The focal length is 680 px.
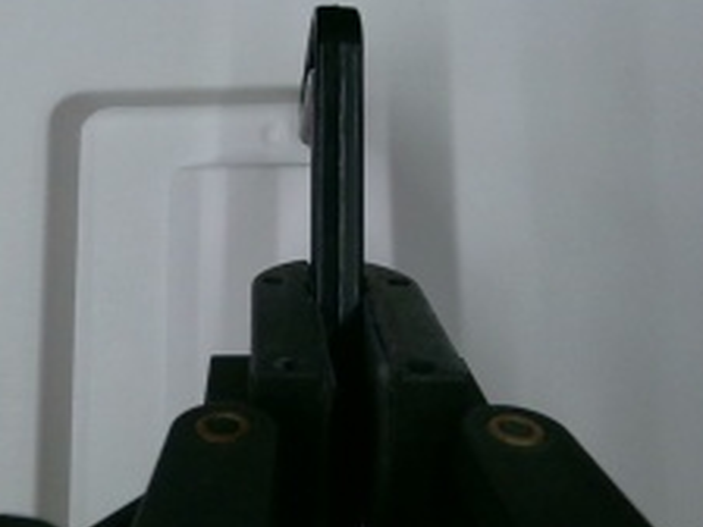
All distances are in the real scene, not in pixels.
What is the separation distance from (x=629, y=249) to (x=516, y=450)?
92 mm

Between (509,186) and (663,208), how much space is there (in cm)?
3.1

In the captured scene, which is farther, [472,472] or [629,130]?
[629,130]

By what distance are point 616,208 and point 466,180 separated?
0.031 meters

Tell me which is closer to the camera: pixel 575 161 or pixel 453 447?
pixel 453 447

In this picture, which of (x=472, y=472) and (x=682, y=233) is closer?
(x=472, y=472)

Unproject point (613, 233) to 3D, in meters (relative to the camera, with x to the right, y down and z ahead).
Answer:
(0.054, -0.006, 0.150)

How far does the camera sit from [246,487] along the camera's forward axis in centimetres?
6.2

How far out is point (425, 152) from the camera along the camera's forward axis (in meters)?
0.154

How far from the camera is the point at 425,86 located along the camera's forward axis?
0.152 meters

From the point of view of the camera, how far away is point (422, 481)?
3.02 inches

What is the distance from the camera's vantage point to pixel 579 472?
0.220 feet

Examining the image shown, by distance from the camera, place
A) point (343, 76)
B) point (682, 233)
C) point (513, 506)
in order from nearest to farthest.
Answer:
point (513, 506)
point (343, 76)
point (682, 233)

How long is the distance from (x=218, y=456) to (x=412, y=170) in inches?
3.95

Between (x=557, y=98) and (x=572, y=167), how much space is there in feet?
0.050

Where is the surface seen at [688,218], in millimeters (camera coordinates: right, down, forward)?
(68, -9, 150)

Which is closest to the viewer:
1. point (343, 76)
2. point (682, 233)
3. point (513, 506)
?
point (513, 506)

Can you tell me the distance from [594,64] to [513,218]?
0.121ft

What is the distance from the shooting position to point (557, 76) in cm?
15.4

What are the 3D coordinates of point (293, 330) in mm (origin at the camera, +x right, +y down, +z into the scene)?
(-7, 8, 85)

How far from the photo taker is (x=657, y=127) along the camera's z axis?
0.153 m

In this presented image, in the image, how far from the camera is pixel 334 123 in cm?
9.0

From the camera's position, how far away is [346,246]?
91 millimetres
